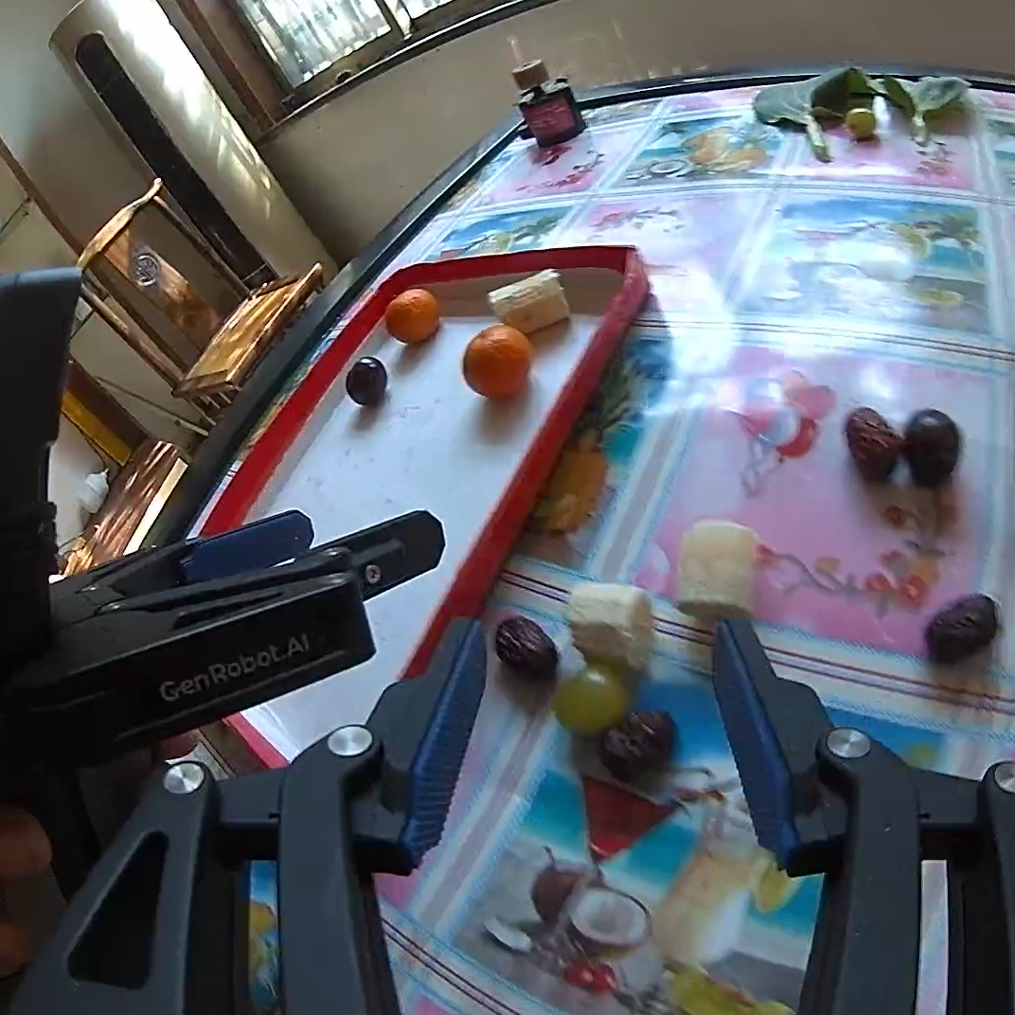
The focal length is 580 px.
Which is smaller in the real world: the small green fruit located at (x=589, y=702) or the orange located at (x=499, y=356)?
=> the small green fruit
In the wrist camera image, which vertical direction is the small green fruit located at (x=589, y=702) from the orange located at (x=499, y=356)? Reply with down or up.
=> down
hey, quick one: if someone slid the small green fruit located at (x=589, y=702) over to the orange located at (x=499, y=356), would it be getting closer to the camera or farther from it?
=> farther
